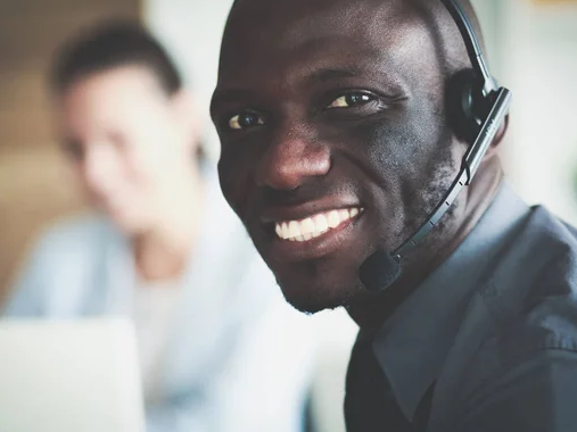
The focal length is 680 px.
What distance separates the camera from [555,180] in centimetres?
181

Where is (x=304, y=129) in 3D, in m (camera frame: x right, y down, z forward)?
(0.01, -0.06, 0.50)

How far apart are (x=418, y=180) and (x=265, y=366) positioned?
898 millimetres

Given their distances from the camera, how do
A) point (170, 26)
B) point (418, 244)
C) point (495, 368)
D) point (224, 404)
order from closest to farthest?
point (495, 368)
point (418, 244)
point (224, 404)
point (170, 26)

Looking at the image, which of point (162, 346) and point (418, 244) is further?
point (162, 346)

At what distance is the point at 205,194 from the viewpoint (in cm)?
164

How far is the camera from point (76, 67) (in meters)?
1.64

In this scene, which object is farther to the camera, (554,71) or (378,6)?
(554,71)

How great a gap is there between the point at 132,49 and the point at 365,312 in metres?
1.30

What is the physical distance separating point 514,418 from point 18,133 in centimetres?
193

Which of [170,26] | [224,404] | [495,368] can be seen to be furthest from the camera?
[170,26]

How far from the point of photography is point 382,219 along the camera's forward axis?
0.51 metres

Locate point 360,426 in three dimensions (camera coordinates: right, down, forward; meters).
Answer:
(0.06, 0.18, 0.58)

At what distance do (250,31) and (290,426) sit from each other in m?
0.95

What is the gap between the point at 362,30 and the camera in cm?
50

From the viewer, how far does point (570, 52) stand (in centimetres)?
182

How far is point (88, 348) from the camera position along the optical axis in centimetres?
62

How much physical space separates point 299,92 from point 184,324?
105 cm

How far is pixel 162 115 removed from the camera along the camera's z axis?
1649 millimetres

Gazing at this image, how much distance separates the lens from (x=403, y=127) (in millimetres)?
509

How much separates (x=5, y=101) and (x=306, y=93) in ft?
5.87

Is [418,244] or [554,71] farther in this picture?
[554,71]

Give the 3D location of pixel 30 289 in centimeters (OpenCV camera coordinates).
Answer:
(-62, 18, 164)
